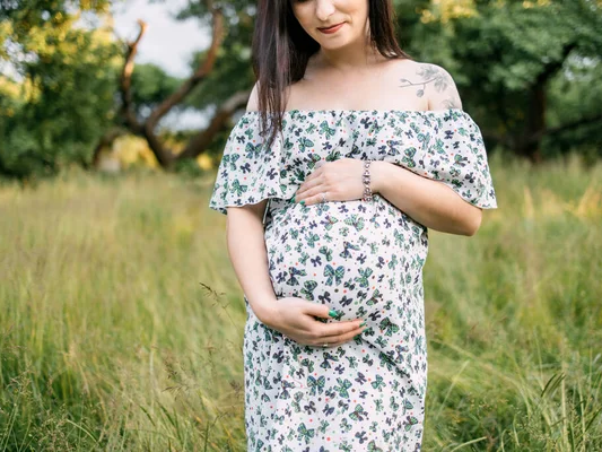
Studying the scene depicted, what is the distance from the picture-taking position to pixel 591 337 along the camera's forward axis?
2.83 m

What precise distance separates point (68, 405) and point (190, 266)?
2.40 m

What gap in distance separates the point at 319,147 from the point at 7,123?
6228mm

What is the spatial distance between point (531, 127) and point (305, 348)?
9.53m

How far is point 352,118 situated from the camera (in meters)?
1.67

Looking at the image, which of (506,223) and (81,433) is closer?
(81,433)

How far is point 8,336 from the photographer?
2.64 metres

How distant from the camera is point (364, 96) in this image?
172cm

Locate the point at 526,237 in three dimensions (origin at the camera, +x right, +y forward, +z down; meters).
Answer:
(1.78, 4.65, 0.09)

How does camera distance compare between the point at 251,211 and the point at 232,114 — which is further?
the point at 232,114

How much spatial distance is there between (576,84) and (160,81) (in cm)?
1038

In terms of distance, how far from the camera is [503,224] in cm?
531

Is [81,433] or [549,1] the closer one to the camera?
[81,433]

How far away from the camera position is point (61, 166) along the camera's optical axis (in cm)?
841

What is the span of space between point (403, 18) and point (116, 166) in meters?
8.50

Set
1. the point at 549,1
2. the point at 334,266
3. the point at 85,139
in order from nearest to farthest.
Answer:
the point at 334,266, the point at 549,1, the point at 85,139

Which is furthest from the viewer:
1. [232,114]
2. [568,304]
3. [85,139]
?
[232,114]

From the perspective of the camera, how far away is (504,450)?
222 cm

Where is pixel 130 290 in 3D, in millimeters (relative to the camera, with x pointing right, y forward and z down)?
(-1048, 3682, 399)

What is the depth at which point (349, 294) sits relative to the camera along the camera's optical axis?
1512 millimetres

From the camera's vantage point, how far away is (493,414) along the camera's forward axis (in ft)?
8.10

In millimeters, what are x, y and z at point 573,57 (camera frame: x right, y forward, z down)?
(3750, 8137, -2326)

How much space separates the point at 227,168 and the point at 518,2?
732 centimetres
